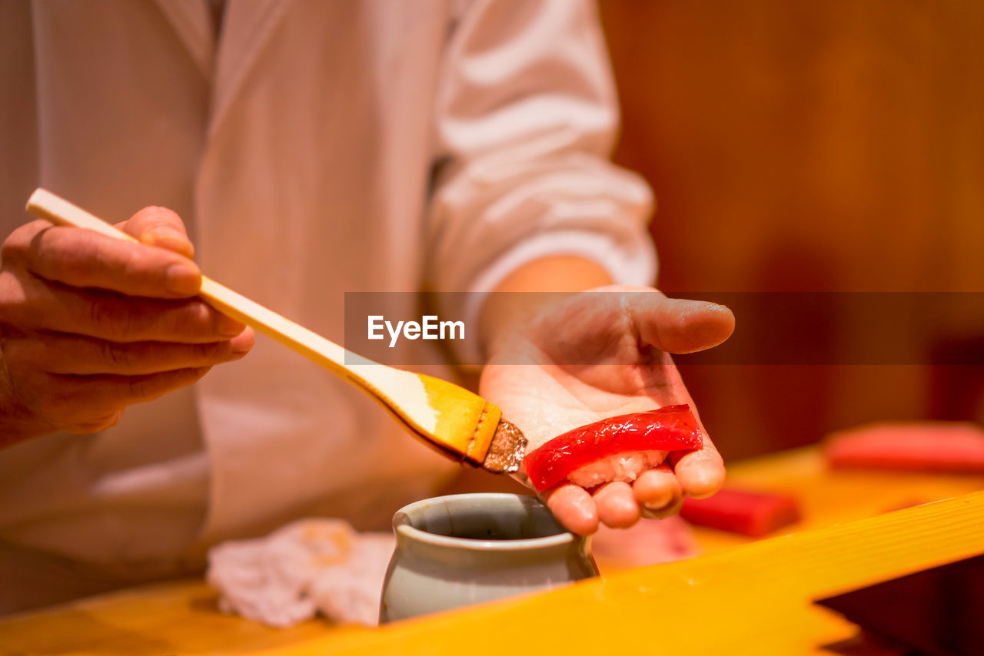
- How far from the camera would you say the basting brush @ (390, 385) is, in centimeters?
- about 35.6 cm
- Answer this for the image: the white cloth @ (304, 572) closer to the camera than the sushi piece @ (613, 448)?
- no
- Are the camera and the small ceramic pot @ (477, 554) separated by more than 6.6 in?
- yes
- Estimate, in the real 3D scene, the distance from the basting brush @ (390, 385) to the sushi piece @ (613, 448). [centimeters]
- about 8.9 cm
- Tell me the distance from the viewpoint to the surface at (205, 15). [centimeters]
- about 53.8 cm
